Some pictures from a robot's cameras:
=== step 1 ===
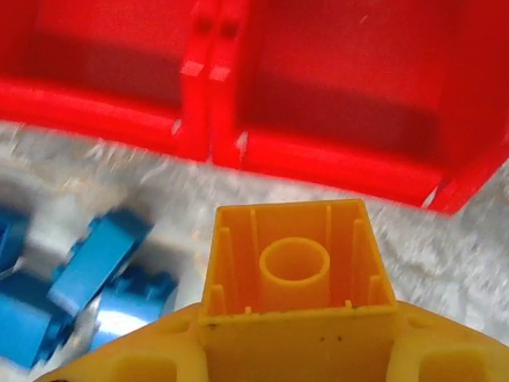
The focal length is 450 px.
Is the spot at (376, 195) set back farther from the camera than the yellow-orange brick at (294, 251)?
yes

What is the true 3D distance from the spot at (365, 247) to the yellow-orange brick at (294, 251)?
I'd say 1.4 centimeters.

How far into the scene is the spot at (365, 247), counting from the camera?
I'd estimate 8.5 centimeters.

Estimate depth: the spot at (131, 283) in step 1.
Around 23.8 centimeters.

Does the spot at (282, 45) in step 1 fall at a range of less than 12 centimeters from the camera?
no

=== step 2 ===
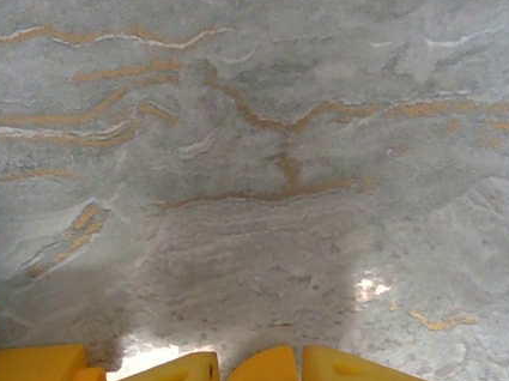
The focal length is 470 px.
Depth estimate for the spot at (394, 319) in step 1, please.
7.3 centimeters.

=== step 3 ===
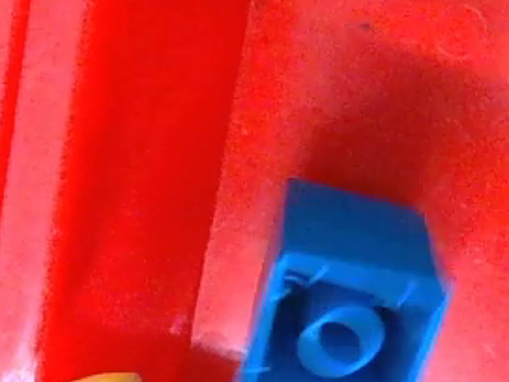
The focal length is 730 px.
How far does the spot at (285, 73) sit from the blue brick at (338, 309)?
I'd say 6.2 centimeters.

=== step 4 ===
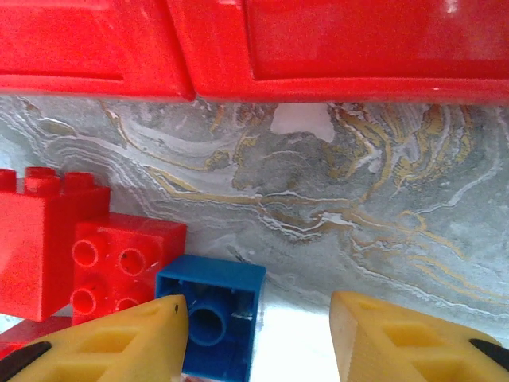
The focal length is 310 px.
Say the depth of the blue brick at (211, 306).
Estimated at 9.3 centimeters.

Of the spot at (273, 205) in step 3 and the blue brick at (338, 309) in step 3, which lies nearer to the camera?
Going with the blue brick at (338, 309) in step 3.

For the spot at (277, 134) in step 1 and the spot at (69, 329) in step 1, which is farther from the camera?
The spot at (69, 329) in step 1 is the more distant one.

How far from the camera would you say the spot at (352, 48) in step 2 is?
9.9 centimeters or so.

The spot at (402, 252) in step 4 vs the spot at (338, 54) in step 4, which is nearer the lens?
The spot at (338, 54) in step 4 is closer to the camera.

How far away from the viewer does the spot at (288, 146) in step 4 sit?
Depth: 10.7 centimeters.

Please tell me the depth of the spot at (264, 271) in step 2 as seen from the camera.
Looks like 10.8 centimeters.

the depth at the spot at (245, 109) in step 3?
17.6 centimeters from the camera.

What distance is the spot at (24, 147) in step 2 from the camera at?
Around 10.1 centimeters.

